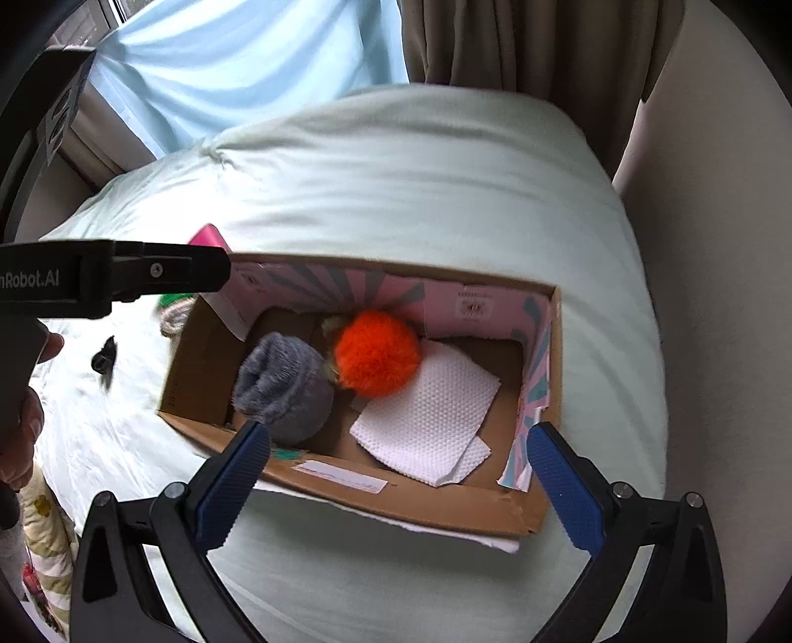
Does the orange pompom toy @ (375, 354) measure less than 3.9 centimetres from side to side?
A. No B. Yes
A
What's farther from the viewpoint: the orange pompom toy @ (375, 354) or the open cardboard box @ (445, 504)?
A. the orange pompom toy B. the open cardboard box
A
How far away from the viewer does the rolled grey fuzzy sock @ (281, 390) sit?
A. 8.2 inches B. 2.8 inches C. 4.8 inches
A
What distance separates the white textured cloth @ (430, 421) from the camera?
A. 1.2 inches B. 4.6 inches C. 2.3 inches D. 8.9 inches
D
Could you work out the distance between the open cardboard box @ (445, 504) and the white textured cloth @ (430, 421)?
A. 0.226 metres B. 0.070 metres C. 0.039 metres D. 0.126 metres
B
